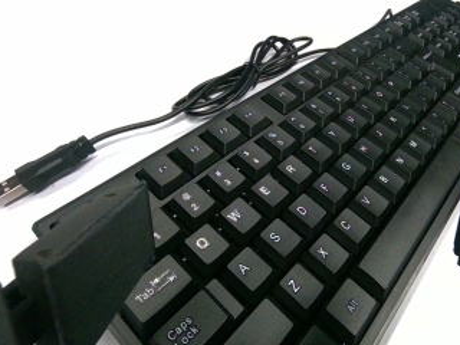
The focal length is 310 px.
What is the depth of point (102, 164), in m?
0.163
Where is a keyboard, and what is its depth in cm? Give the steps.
Location: (306, 190)
Edges: (260, 92), (393, 318)
Size in pixels = √((393 - 260)² + (318 - 92)²) = 262 px
Real size ≈ 13.6 cm
Distance = focal length × real size / size in pixels = 310 × 13.6 / 262 = 16.1 cm
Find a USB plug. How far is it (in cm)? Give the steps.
Location: (35, 176)
Edges: (36, 159), (48, 182)
Size in pixels = √((48 - 36)² + (182 - 159)²) = 26 px
Real size ≈ 1.2 cm
Distance = focal length × real size / size in pixels = 310 × 1.2 / 26 = 14.3 cm
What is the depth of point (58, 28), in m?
0.232
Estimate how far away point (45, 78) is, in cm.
19.6
